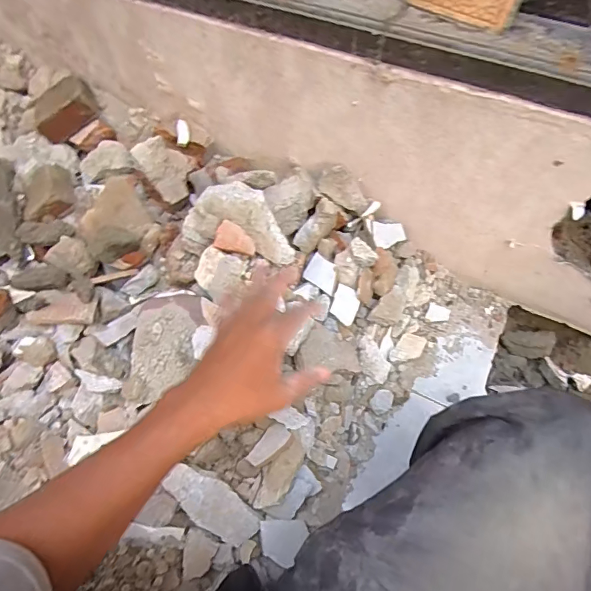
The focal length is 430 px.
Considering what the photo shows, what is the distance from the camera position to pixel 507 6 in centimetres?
48.2

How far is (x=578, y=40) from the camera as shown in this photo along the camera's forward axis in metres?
0.49

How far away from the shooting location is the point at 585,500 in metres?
0.34

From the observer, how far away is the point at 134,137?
2.723 ft

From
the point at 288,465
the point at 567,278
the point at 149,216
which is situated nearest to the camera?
the point at 288,465

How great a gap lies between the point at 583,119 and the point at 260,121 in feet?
1.50

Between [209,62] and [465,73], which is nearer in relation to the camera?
[465,73]

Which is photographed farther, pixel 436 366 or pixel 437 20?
pixel 436 366

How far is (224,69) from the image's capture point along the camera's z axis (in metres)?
0.67

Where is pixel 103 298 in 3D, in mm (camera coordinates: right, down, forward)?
(-294, 5, 660)

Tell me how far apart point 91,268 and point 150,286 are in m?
0.09

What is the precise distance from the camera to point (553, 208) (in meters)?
0.58

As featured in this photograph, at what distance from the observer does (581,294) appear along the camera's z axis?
0.67 metres

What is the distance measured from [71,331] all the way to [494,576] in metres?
0.58

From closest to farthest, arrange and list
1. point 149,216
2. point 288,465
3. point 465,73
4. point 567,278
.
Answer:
1. point 465,73
2. point 288,465
3. point 567,278
4. point 149,216

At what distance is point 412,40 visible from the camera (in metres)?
0.51

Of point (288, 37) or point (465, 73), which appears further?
point (288, 37)

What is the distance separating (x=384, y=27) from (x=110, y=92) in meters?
0.58

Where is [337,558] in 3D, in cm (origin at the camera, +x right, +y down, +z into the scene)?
(3.9, 24.3, 39.8)

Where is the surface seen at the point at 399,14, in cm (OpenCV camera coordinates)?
(12.7, -34.5, 52.8)

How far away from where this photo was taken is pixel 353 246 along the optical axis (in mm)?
667

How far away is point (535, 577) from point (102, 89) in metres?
1.01

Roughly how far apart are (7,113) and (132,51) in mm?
346
